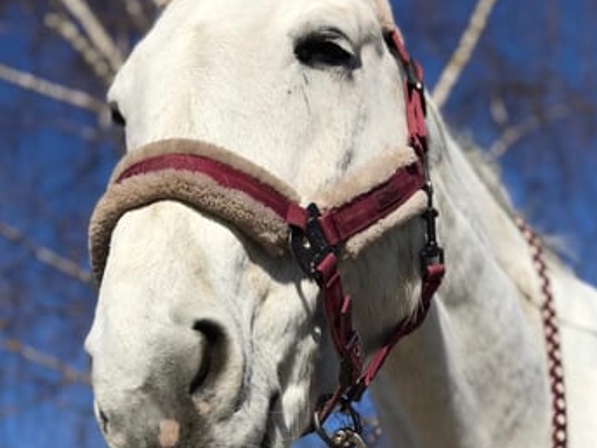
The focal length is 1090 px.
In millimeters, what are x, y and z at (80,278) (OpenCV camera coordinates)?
(-1360, 341, 6746)

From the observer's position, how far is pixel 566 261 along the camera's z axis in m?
2.84

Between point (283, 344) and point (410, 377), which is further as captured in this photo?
point (410, 377)

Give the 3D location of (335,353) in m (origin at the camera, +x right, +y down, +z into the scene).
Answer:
(0.06, 0.21, 1.75)

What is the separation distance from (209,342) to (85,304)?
18.2 feet

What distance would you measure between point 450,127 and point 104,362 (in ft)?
5.12

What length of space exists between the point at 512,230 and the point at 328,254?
101 cm

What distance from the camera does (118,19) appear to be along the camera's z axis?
7.14m

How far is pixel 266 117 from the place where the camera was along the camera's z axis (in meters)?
1.69

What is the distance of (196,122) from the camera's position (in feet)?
5.32

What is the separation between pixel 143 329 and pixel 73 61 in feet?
19.6

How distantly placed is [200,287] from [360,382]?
421 millimetres

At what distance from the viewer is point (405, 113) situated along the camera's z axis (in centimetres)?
200

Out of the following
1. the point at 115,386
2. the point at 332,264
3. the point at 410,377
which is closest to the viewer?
the point at 115,386

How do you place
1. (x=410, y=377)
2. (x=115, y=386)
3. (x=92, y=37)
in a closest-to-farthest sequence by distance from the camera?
(x=115, y=386), (x=410, y=377), (x=92, y=37)

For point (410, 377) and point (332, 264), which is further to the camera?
point (410, 377)

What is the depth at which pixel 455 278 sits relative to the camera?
7.18 feet

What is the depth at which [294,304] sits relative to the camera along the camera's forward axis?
1.64m

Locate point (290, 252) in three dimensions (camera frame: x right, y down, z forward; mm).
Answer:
(-12, 43, 1634)

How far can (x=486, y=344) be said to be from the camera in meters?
2.24

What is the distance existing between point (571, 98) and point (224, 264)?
5954 mm

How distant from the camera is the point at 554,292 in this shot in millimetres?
2589

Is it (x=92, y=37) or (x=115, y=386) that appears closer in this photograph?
(x=115, y=386)
